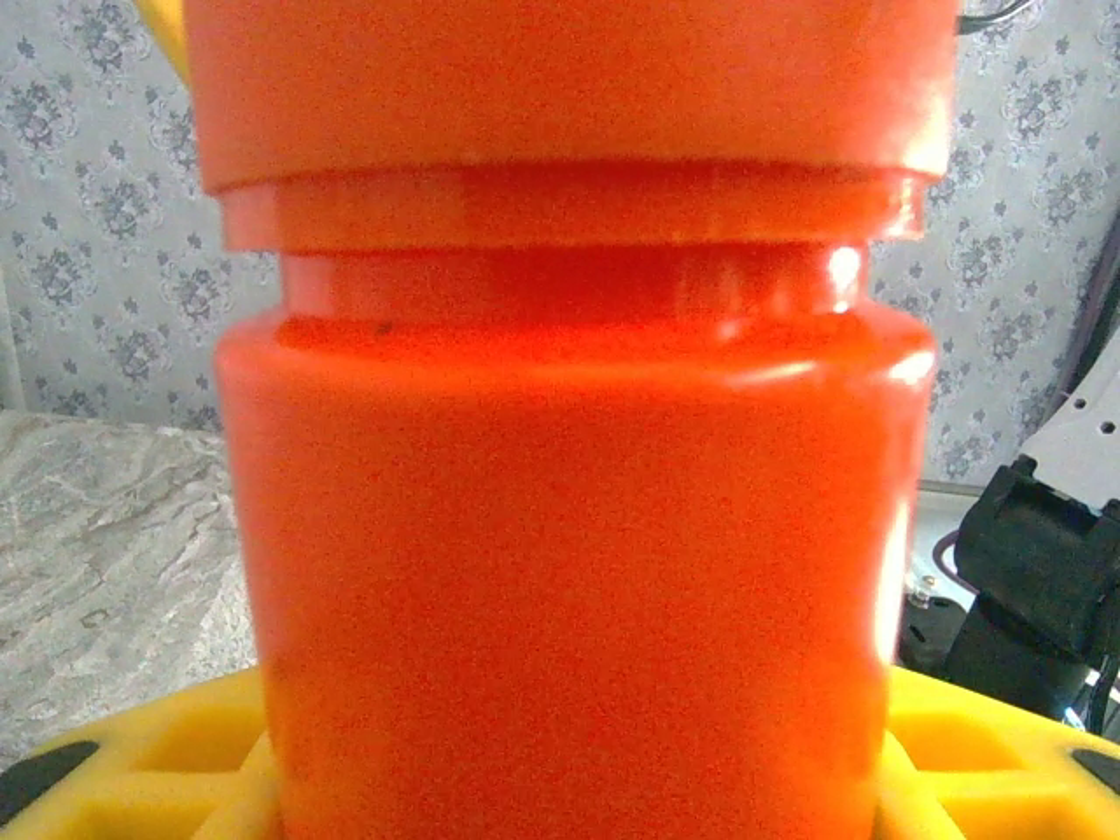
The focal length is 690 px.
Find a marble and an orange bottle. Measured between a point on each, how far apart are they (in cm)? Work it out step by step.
Marble: pixel (123, 587), depth ≈ 39.2 cm
Orange bottle: pixel (578, 401), depth ≈ 4.5 cm
Difference in the image plane ≈ 27.5 cm
Depth difference = 39.2 − 4.5 = 34.7 cm
Total distance = √(difference in the image plane² + depth difference²) = √(27.5² + 34.7²) = 44.3 cm
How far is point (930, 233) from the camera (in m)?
0.614
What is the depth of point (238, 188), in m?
0.049
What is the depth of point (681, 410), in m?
0.045
